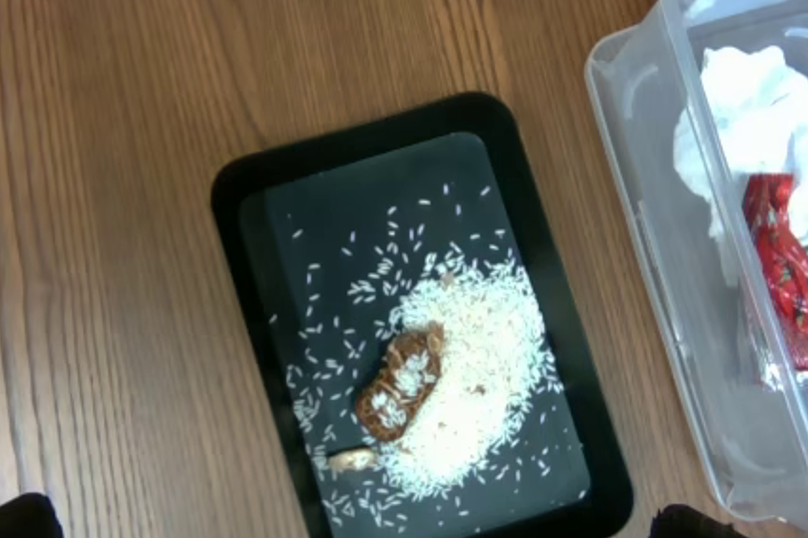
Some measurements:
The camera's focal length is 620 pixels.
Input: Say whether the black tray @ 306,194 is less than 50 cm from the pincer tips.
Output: yes
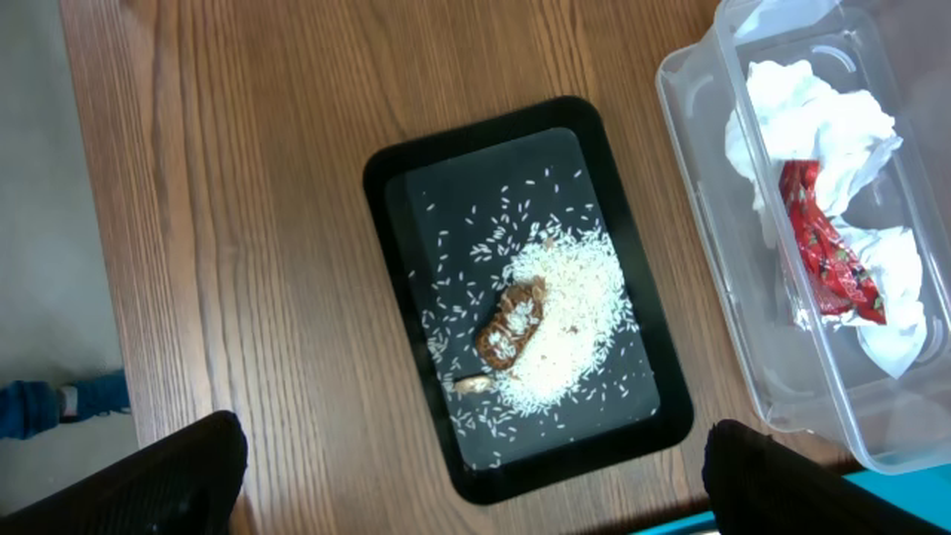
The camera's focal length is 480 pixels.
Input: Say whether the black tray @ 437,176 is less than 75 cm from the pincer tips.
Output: yes
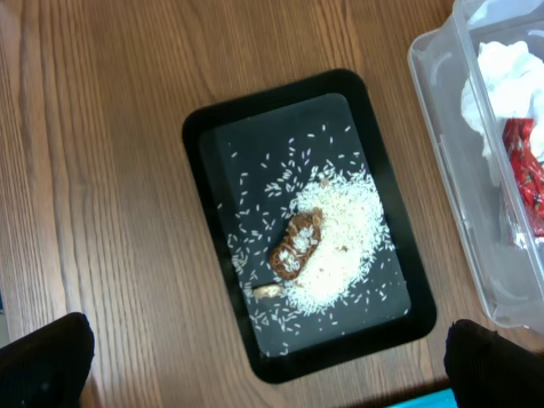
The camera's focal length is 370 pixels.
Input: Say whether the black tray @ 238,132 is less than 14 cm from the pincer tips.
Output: no
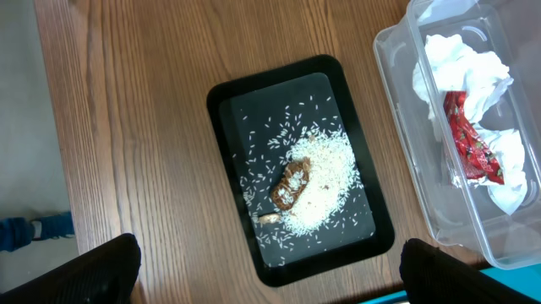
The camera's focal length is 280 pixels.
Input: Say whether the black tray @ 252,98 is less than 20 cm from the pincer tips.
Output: no
